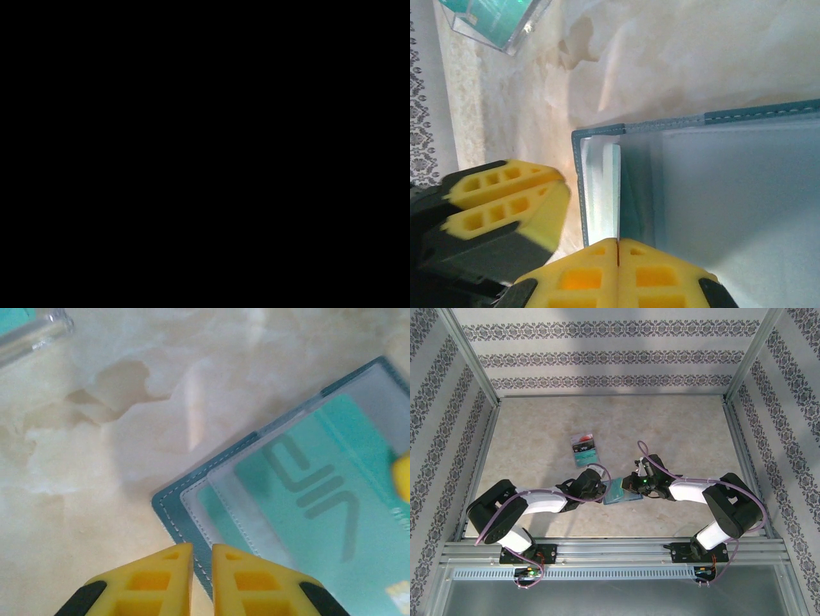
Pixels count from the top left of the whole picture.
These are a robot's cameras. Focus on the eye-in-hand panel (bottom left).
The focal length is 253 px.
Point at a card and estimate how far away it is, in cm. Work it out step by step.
Position in the image: (301, 500)
Endpoints: (291, 427), (393, 580)
Size in pixels = √((393 − 291)² + (580 − 427)²) = 184 px
Physical size ≈ 8.4 cm
Distance from the camera = focal length × physical size ÷ size in pixels = 253 × 8.4 ÷ 184 = 11.6 cm
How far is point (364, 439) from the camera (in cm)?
13.3
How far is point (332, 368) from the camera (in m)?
0.147
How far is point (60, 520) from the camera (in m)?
0.100
